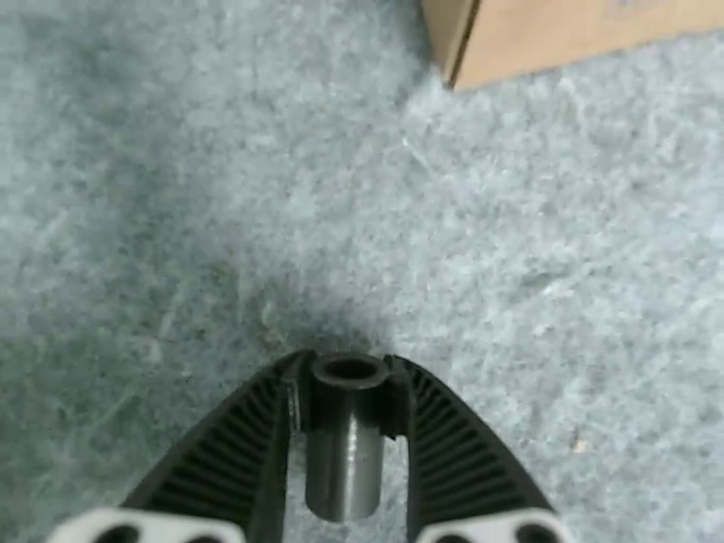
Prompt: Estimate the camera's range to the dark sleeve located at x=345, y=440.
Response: about 0.107 meters

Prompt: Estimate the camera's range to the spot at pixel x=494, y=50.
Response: about 0.125 meters

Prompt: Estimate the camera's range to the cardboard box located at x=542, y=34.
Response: about 0.123 meters

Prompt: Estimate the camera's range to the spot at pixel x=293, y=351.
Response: about 0.131 meters

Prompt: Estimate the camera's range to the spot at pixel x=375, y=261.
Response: about 0.134 meters

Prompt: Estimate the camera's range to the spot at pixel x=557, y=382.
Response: about 0.130 meters

